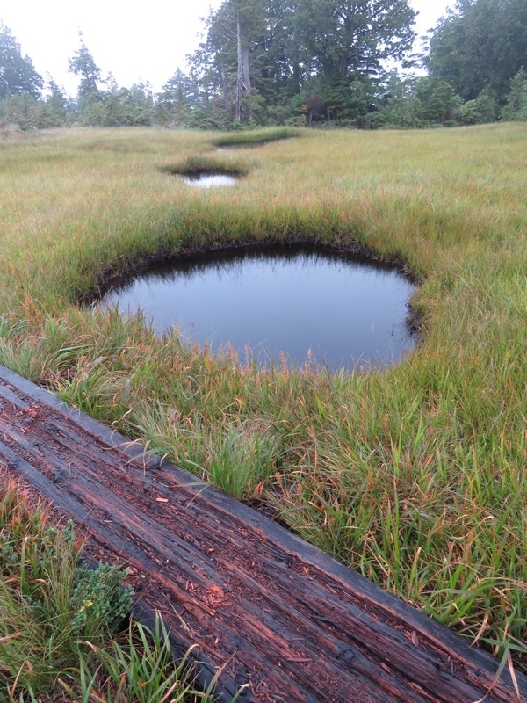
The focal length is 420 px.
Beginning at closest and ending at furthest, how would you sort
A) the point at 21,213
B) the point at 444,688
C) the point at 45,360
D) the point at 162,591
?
1. the point at 444,688
2. the point at 162,591
3. the point at 45,360
4. the point at 21,213

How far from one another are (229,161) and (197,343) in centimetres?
835

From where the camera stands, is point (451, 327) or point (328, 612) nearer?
point (328, 612)

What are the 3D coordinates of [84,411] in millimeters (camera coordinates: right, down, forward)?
(-859, 289, 2002)

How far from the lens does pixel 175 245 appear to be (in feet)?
16.6

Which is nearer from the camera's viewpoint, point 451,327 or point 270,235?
point 451,327

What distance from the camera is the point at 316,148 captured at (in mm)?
11078

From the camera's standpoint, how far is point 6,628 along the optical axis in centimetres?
103

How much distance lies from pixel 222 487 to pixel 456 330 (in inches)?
74.7

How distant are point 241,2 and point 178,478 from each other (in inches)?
1157

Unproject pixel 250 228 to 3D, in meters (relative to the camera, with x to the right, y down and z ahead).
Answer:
(-0.16, -1.58, 5.34)

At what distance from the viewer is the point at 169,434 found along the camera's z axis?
5.87 ft

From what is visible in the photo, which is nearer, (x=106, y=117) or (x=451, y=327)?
(x=451, y=327)

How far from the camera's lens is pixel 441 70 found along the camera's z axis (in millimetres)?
32438

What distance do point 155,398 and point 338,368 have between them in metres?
1.22

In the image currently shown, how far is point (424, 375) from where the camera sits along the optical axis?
221 centimetres

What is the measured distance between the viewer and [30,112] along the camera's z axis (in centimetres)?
2398

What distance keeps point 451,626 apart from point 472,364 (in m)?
1.38

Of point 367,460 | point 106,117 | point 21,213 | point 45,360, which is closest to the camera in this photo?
point 367,460

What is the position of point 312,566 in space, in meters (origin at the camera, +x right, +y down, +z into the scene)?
(0.15, 0.65, 1.25)

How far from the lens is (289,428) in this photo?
1.93m

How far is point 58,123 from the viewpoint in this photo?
25.4m

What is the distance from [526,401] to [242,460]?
131 centimetres
